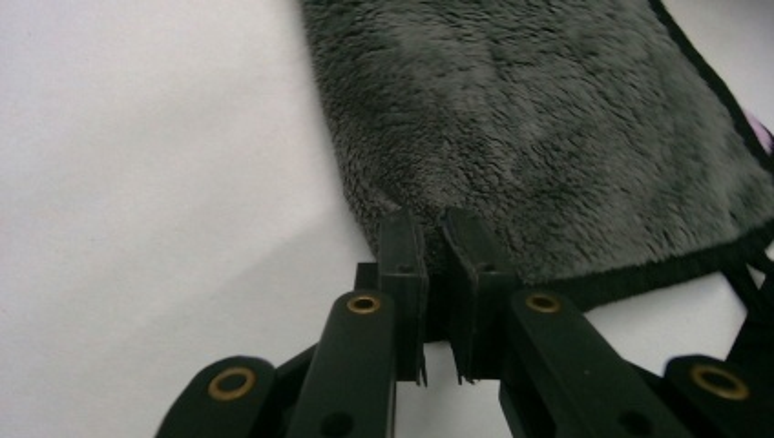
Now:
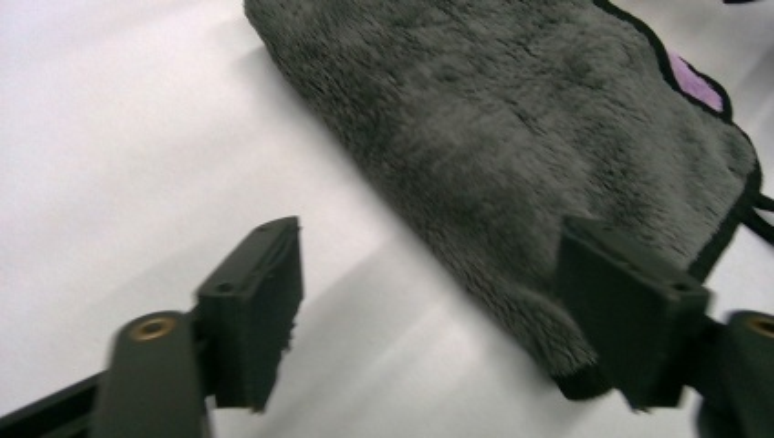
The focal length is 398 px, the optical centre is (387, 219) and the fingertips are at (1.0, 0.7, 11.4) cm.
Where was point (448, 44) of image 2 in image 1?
out of view
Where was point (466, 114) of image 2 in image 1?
[435, 31]
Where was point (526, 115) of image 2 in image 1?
[502, 56]
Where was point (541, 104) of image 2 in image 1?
[527, 53]
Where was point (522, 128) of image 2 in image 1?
[489, 67]
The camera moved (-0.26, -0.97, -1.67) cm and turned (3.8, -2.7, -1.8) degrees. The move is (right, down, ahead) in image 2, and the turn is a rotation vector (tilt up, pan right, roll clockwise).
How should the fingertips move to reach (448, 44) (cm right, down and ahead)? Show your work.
In image 1: out of view, so can't triangulate
Estimated depth ≈ 17.2 cm
Right of the camera = (x − centre x) × depth / focal length = (448 − 387) × 17.2 / 398 = 2.6 cm
Down from the camera = (y − centre y) × depth / focal length = (44 − 219) × 17.2 / 398 = -7.6 cm
From the fingertips = (right, down, depth) − fingertips = (2.6, -7.6, 17.2) − (1.0, 0.7, 11.4) = (1.6, -8.3, 5.8) cm
Would closing now pinch that exact spot? no
